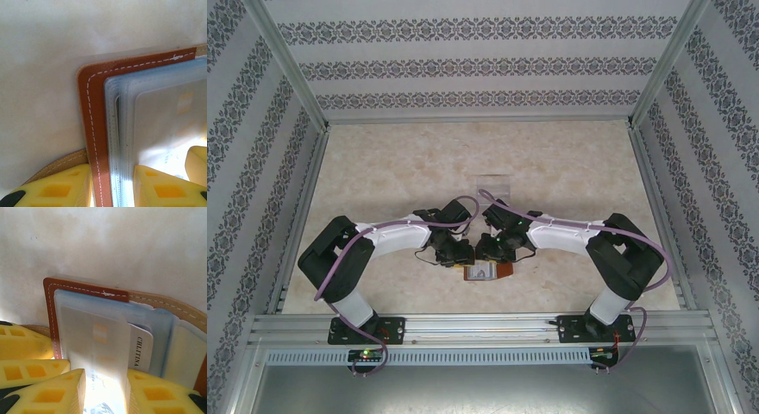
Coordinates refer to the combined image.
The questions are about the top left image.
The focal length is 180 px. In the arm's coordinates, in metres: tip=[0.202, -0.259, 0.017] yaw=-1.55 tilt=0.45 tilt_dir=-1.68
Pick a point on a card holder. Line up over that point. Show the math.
Card holder: at (95, 103)
Where the gripper would land: (112, 173)
Offset right in the picture: about -0.007 m
Offset up in the picture: about 0.043 m
Picture right, in the arm's axes = (cos(yaw), sin(yaw)) = (cos(-1.55), sin(-1.55)) = (0.021, -1.000)
Picture up, in the arm's axes = (-sin(yaw), cos(yaw)) = (1.000, 0.021)
Move = offset right * picture right + offset up * picture up = -0.007 * (0.021, -1.000) + 0.043 * (1.000, 0.021) = (0.043, 0.008) m
New position = tip + move = (0.202, -0.259) + (0.043, 0.008) = (0.245, -0.251) m
Distance to move = sqrt(0.043^2 + 0.008^2) = 0.044 m
Lined up before the move (within 0.02 m)? 0.044 >= 0.02, so no
